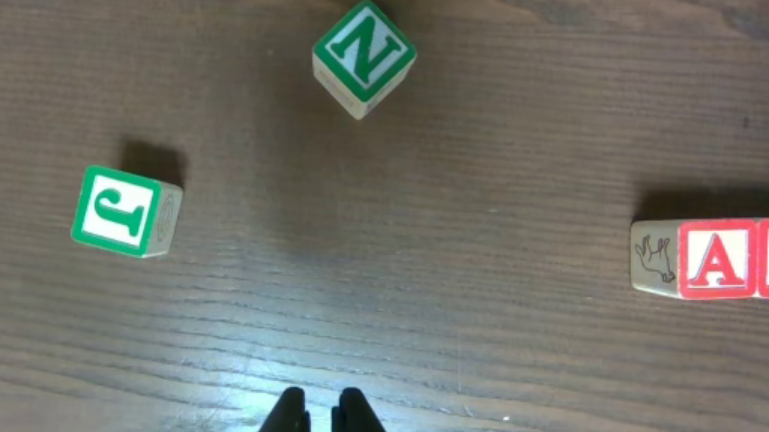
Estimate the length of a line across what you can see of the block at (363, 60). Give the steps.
True size ~ 3.1 cm
Opposite edges: (332, 29), (392, 88)
Size in pixels = sqrt((392 - 332)**2 + (88 - 29)**2) = 84 px
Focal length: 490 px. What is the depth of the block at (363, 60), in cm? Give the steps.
Depth = focal length * true size / size in pixels = 490 * 3.1 / 84 = 18.1 cm
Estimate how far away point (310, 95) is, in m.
0.213
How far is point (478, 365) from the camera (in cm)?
21.7
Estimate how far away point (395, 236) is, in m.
0.215
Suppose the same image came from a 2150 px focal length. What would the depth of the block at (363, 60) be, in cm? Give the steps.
Depth = focal length * true size / size in pixels = 2150 * 3.1 / 84 = 79.3 cm
